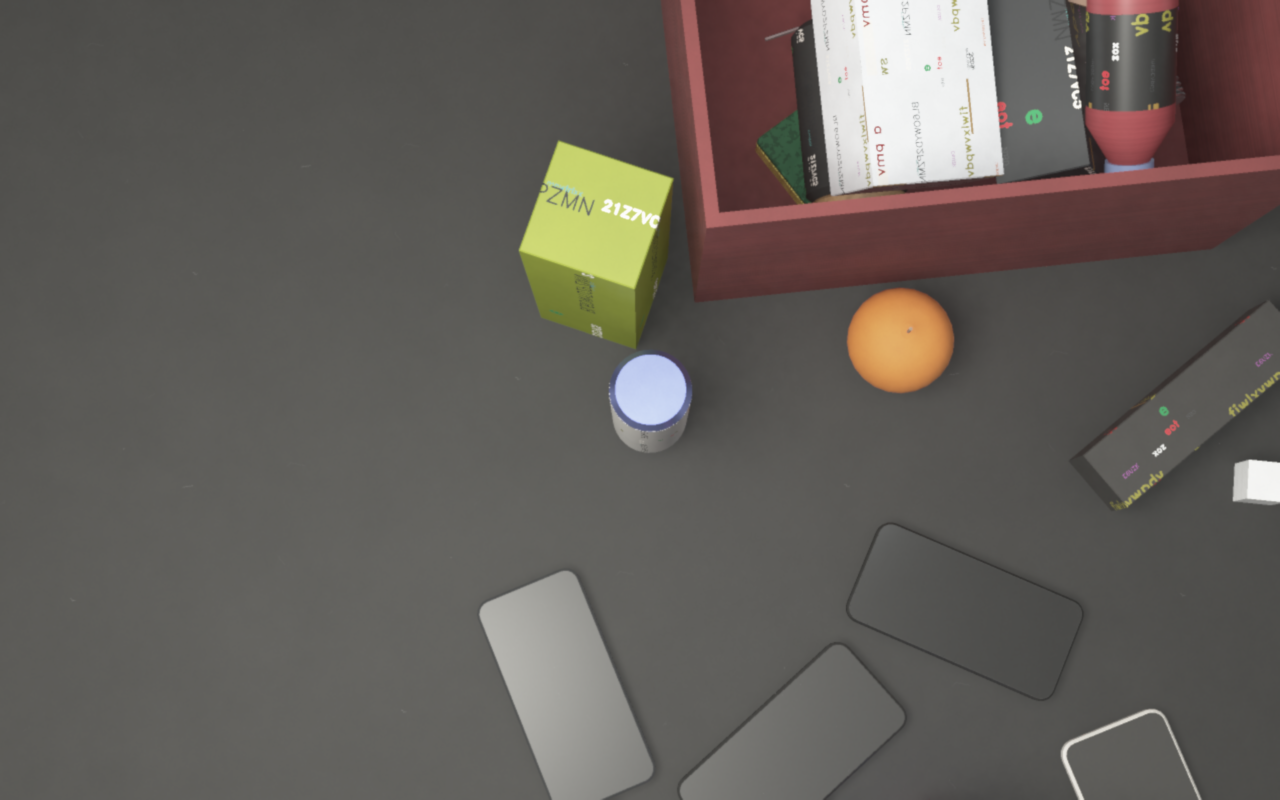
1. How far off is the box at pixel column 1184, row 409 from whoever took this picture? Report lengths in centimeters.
110.1 cm
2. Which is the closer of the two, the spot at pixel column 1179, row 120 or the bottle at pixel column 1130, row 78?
the bottle at pixel column 1130, row 78
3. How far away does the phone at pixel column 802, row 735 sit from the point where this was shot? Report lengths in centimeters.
110.1 cm
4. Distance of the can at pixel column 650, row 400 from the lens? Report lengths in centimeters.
100.7 cm
